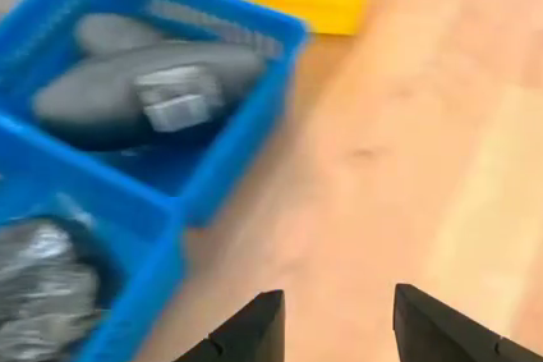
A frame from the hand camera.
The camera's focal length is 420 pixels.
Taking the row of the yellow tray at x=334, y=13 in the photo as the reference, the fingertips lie below it.
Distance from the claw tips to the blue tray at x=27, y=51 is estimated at 22.6 cm.
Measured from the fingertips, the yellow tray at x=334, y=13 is 20.5 cm away.
